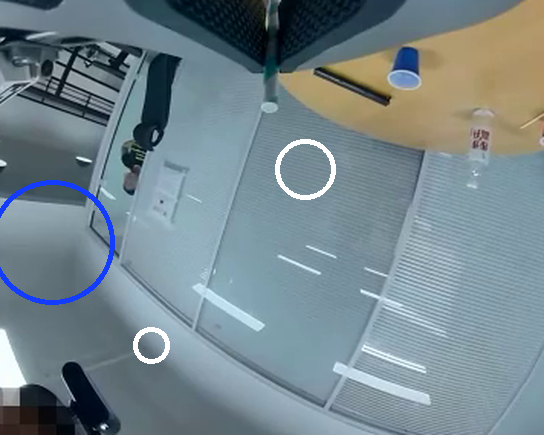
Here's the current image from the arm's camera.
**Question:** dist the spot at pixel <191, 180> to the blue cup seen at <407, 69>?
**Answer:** 164 cm.

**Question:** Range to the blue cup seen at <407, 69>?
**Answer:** 38 cm.

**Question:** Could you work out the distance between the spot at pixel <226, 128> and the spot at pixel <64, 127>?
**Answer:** 411 cm.

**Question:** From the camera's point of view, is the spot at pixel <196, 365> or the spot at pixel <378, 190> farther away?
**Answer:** The spot at pixel <196, 365>.

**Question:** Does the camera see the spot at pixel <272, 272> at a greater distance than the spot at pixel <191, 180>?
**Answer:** No.

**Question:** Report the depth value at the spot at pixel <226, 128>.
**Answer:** 161 cm.

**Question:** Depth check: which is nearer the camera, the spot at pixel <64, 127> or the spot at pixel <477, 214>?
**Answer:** The spot at pixel <477, 214>.

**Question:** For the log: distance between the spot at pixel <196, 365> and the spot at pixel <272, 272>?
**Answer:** 112 cm.

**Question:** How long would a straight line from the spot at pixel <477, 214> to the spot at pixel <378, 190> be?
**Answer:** 56 cm.

